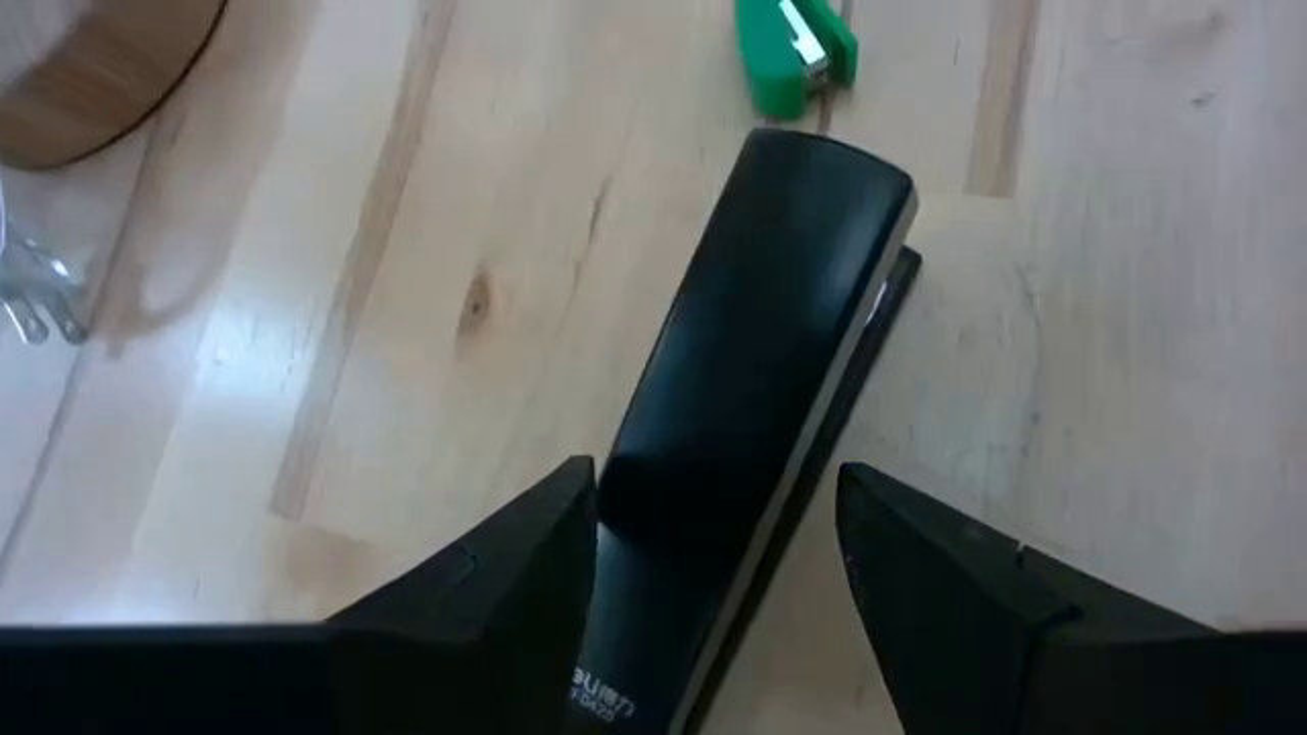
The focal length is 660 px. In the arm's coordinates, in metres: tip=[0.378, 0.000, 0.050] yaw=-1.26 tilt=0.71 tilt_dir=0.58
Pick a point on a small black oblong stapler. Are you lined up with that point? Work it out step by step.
Small black oblong stapler: at (746, 399)
Where the gripper would land if lowered straight down: (721, 490)
Error right in the image ≈ 0.005 m
Error up in the image ≈ 0.014 m
Image right, in the arm's axes = (cos(yaw), sin(yaw)) = (cos(-1.26), sin(-1.26)) = (0.306, -0.952)
Image up, in the arm's axes = (-sin(yaw), cos(yaw)) = (0.952, 0.306)
Move = error right · image right + error up · image up = 0.005 · (0.306, -0.952) + 0.014 · (0.952, 0.306) = (0.015, 0.000) m
Target = tip + move = (0.378, 0.000) + (0.015, 0.000) = (0.393, 0.000) m
Distance to move = √(0.015² + 0.000²) = 0.015 m
Lined up (within 0.02 m)? 0.015 < 0.02, so yes
